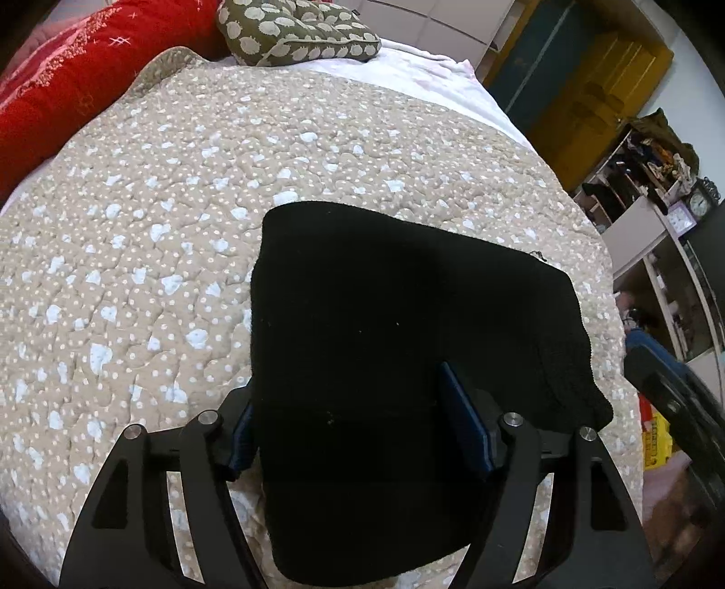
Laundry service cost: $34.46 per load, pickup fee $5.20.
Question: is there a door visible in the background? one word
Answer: Yes

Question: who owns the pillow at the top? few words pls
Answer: Can't tell from the photo.

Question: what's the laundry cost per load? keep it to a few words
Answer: $34.46 per load

Question: Which is further into the scene, the surface at (544, 422) or the surface at (241, 411)?
Answer: The surface at (544, 422)

Question: Tell me how far into the scene the beige dotted quilt near (136, 248) sits, measured from the camera.
Answer: 13.4 centimetres

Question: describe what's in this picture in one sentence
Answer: A two-jawed gripper is at a piece of black fabric lying on a beige dotted quilt on a bed, with a red blanket, a patterned pillow and cluttered shelves behind.

